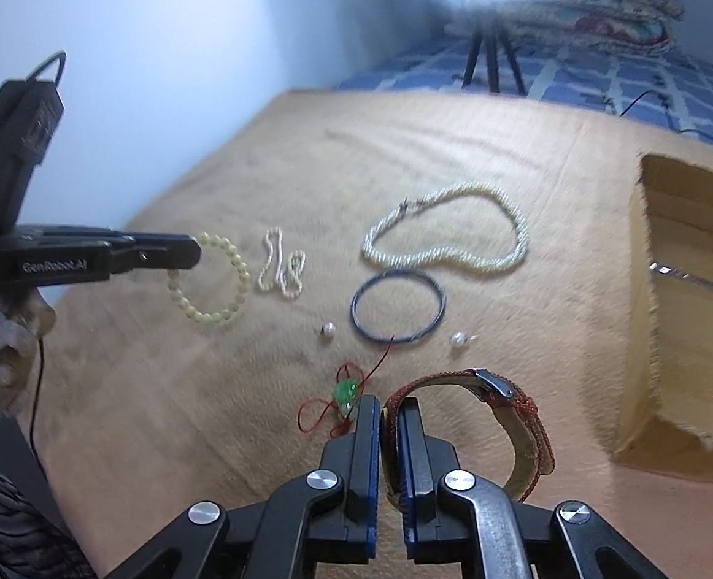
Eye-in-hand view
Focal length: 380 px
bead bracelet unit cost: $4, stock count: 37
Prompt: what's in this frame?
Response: Two black grippers work over a brown-covered surface with bead jewelry, a dark bangle, a red cord with a green bead, and an open cardboard box at the right, with one gripper holding a reddish strap.

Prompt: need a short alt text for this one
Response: Black grippers handling jewelry on a brown surface beside an open box.

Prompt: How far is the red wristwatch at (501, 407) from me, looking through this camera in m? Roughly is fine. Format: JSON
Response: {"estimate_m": 0.11}

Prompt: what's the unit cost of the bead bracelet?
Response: $4

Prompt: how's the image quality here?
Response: Usable but a bit soft and hazy

